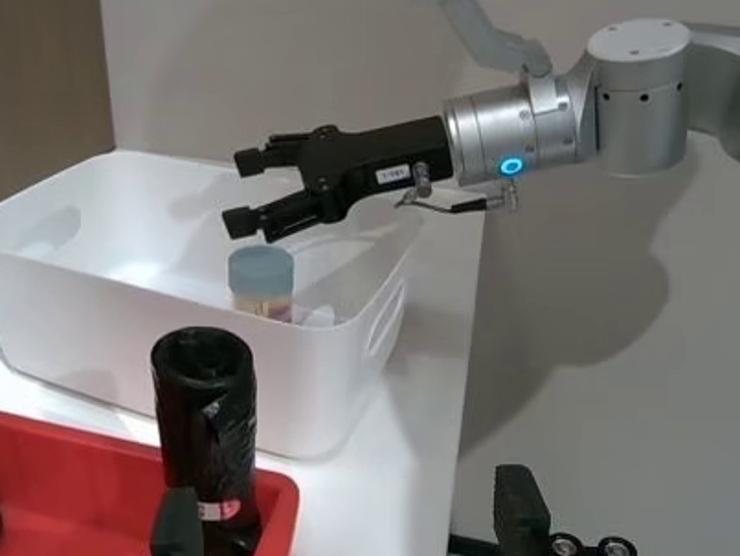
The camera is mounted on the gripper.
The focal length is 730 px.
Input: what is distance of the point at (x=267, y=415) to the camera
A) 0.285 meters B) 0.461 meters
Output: B)
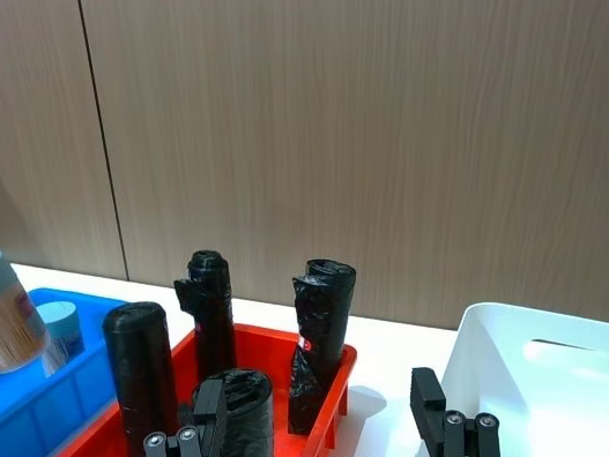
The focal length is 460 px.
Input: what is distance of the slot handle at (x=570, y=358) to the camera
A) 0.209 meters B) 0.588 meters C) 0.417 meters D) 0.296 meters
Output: C)
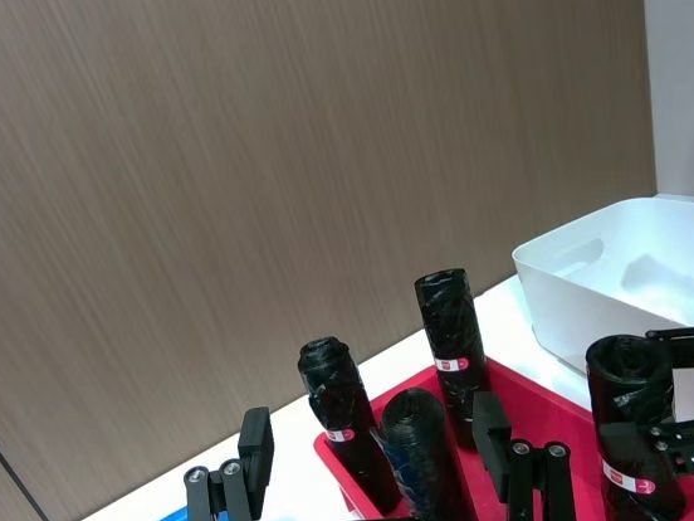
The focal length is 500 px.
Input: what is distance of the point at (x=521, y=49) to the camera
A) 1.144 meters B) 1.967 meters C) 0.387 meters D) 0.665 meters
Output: D)
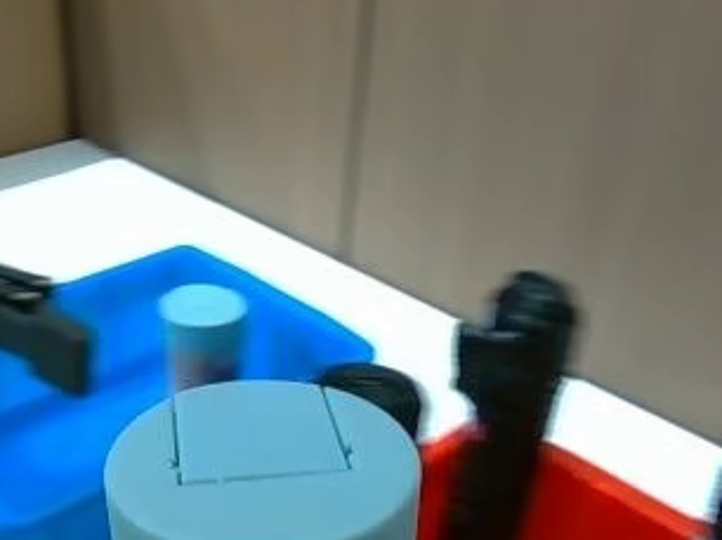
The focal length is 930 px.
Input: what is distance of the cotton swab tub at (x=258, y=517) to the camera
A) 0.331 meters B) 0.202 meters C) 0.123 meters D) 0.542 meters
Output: C)
